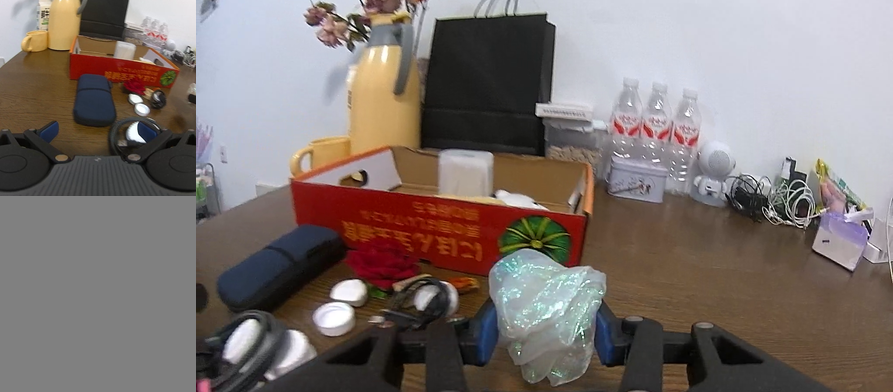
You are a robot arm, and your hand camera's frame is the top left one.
[INFO] true width of the navy pouch at (93, 99): 70 millimetres
[INFO] the navy pouch at (93, 99) depth value: 218 millimetres
